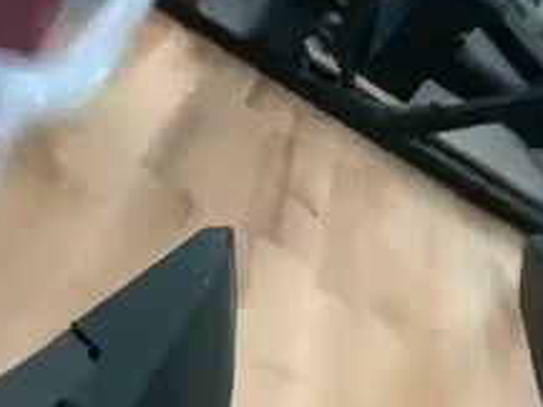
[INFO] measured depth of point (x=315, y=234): 23.0 in.
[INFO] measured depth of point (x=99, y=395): 2.5 in.
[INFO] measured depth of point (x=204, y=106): 25.9 in.
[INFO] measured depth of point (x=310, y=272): 21.4 in.
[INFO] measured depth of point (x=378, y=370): 19.4 in.
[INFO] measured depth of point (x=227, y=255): 3.9 in.
